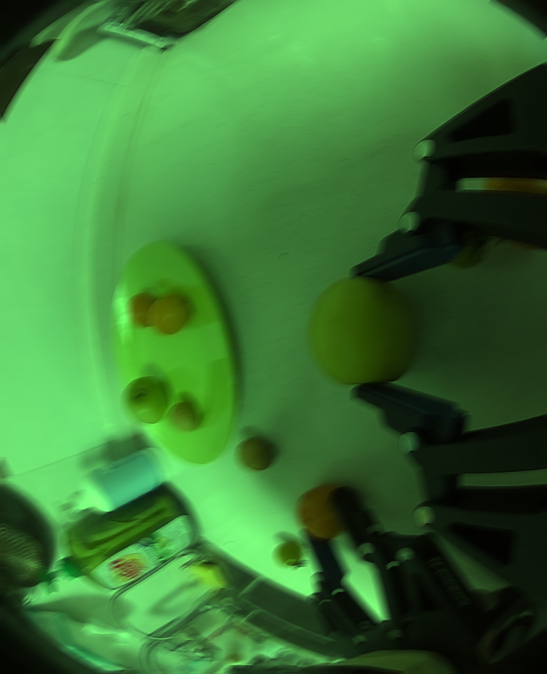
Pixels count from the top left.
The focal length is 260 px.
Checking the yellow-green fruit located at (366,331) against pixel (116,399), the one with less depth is the yellow-green fruit located at (366,331).
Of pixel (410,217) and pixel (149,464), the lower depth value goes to pixel (410,217).
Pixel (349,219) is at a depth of 13.4 cm.
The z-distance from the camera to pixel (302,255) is 15.3 cm.
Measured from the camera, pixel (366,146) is 11.9 cm away.
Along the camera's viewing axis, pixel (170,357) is 23.8 cm out.
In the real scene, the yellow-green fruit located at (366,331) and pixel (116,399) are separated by 37.1 cm, point to point.
